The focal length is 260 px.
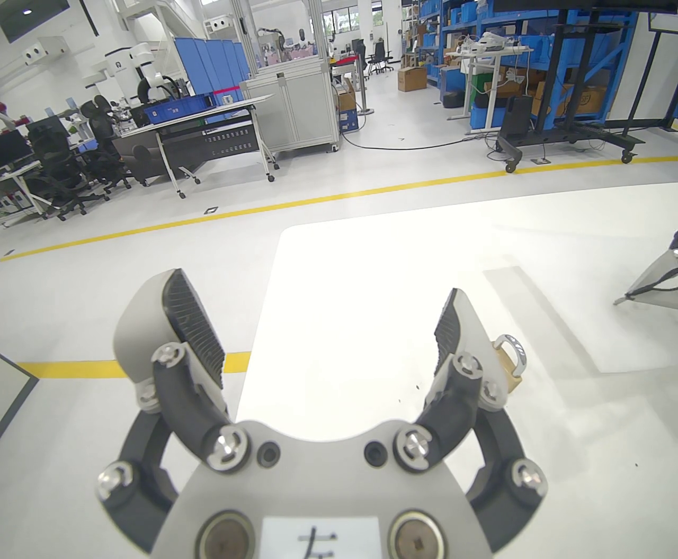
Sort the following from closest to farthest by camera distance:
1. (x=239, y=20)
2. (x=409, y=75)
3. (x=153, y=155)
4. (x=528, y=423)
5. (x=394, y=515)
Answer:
(x=394, y=515)
(x=528, y=423)
(x=239, y=20)
(x=153, y=155)
(x=409, y=75)

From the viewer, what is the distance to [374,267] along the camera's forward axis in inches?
16.23

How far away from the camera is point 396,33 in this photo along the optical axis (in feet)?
18.468

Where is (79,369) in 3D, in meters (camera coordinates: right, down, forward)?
(-1.362, 0.486, 1.293)

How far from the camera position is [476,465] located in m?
0.219

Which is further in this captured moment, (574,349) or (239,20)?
(239,20)

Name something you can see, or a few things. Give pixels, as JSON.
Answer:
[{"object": "thin clear plastic sheet", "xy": [613, 337]}]

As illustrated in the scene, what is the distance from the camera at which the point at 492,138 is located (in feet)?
8.124

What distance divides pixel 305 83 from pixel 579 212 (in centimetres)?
300.6

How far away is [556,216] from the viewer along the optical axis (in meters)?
0.429

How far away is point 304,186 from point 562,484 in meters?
2.473

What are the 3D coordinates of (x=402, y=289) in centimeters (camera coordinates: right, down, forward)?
(10.7, 1.4, 37.1)

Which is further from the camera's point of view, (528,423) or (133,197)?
(133,197)

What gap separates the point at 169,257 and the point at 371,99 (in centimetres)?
489.1

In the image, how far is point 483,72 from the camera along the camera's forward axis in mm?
2712

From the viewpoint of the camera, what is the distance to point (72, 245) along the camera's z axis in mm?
2426

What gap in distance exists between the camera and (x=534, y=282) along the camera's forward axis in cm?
33.9

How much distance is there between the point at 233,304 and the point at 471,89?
3.749 metres
